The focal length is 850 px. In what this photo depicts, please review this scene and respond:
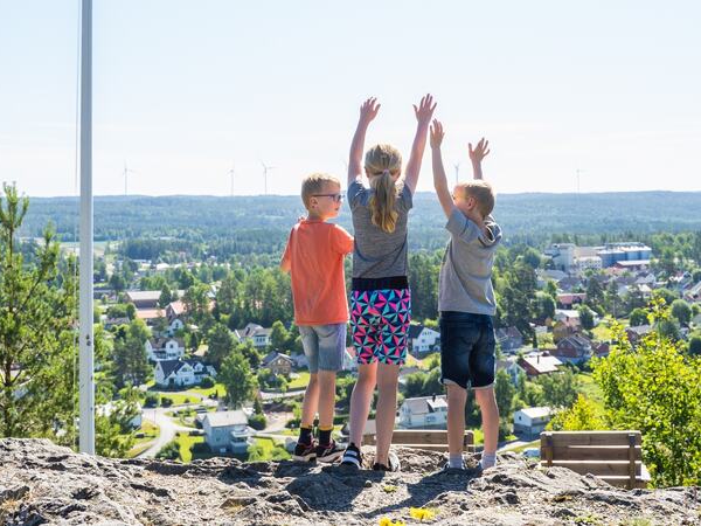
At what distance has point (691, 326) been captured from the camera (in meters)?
79.6

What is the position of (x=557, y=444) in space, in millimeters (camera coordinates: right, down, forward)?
(1215, 1064, 4981)

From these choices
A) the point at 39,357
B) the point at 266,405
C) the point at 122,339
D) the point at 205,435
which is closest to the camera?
the point at 39,357

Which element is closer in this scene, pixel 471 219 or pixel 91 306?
pixel 471 219

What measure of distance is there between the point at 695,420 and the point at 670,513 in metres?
13.0

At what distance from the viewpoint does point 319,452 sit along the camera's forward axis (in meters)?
4.72

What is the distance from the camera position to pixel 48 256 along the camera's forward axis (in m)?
13.0

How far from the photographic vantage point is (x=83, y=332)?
5.29 meters

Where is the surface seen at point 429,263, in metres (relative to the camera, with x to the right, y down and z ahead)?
(5.72, 0.04, 61.70)

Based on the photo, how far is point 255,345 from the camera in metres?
73.0

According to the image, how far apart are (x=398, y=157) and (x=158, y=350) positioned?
74255 mm

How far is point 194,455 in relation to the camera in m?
45.7

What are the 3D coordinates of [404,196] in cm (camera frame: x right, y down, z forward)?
(28, -34, 445)

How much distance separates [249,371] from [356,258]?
194 feet

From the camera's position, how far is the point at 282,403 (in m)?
57.6

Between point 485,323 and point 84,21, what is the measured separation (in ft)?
10.8

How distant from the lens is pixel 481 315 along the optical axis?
4458 millimetres

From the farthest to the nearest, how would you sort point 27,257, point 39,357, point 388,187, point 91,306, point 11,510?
1. point 27,257
2. point 39,357
3. point 91,306
4. point 388,187
5. point 11,510

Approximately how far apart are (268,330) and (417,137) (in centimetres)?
7465

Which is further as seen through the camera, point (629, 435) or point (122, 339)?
point (122, 339)

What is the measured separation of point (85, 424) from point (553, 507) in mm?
3047

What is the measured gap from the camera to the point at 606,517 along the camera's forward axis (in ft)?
11.2

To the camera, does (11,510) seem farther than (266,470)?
No
